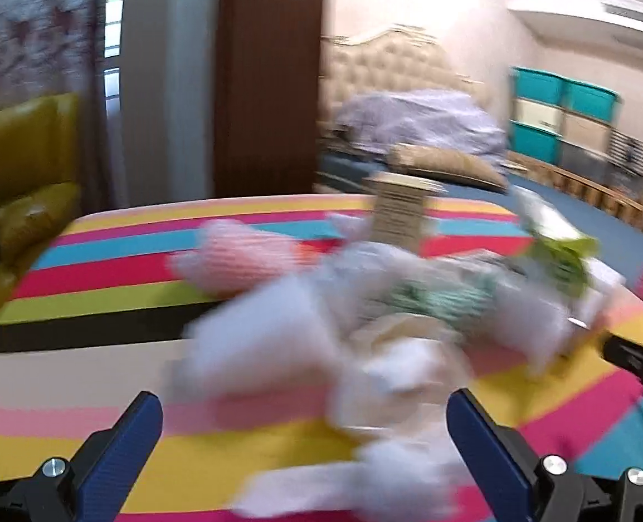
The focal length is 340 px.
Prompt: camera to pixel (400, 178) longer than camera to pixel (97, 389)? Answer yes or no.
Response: Yes

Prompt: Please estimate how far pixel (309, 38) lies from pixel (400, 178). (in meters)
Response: Around 0.638 m, point to point.

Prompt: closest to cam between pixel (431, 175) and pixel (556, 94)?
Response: Pixel (431, 175) sits closer.

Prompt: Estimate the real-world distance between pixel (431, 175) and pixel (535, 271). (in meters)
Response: The distance is about 1.300 m.

